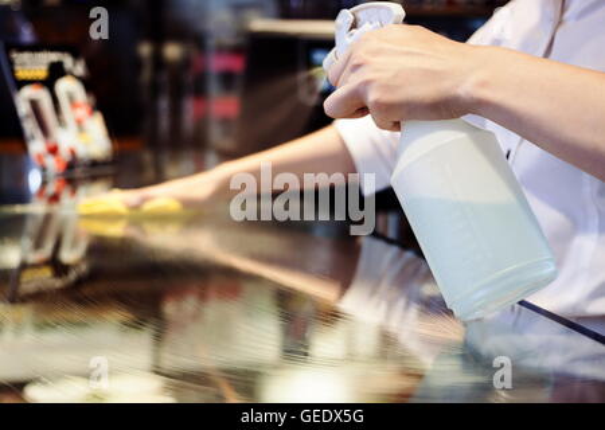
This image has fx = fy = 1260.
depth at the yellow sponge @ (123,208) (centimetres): 195
